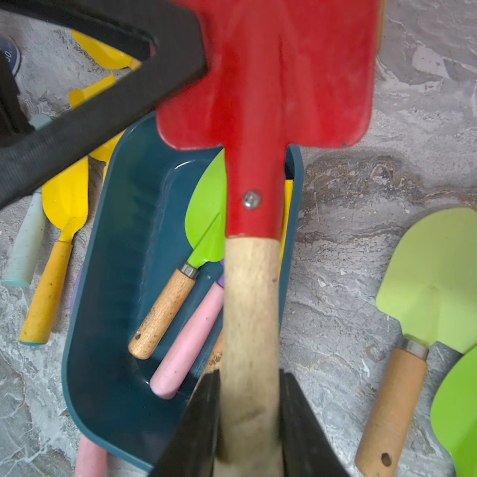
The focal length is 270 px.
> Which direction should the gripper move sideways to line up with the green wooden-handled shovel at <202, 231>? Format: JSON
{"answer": "left"}
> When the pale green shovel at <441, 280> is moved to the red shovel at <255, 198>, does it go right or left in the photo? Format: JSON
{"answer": "left"}
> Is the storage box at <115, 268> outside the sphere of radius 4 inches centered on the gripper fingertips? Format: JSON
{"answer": true}
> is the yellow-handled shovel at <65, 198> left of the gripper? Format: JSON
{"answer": true}
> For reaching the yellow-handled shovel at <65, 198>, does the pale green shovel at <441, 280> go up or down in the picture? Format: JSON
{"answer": "up"}
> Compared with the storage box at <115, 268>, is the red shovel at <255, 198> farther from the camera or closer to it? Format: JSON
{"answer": "closer"}
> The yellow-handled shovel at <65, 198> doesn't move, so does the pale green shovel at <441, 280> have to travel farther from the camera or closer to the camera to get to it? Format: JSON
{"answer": "farther"}
